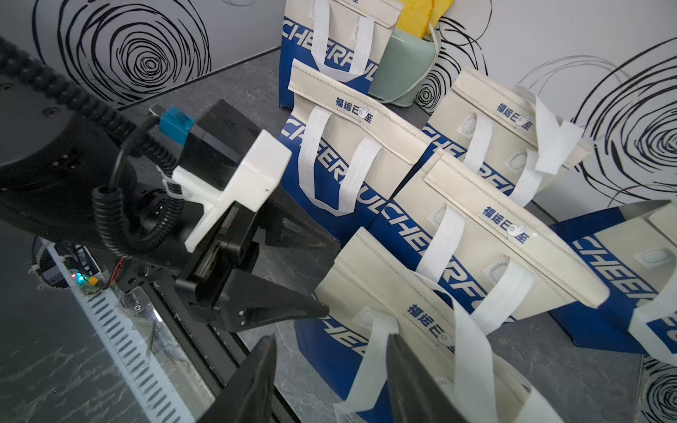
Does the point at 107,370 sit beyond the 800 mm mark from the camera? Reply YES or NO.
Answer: NO.
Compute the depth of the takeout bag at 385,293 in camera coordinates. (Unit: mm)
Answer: 191 mm.
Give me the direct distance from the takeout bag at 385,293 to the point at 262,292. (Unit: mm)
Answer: 96 mm.
